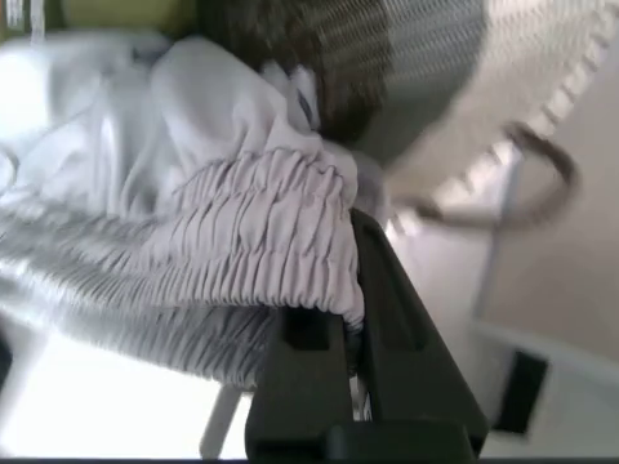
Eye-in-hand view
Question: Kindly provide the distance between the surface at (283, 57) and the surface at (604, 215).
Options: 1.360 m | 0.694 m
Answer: 0.694 m

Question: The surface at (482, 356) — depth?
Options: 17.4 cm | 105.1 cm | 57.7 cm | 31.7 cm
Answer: 105.1 cm

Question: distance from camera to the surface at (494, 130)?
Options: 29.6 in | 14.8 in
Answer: 14.8 in

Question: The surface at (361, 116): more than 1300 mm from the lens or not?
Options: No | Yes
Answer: No

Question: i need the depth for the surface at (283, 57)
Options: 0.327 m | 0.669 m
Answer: 0.669 m

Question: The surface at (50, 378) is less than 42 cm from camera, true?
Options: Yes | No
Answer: No

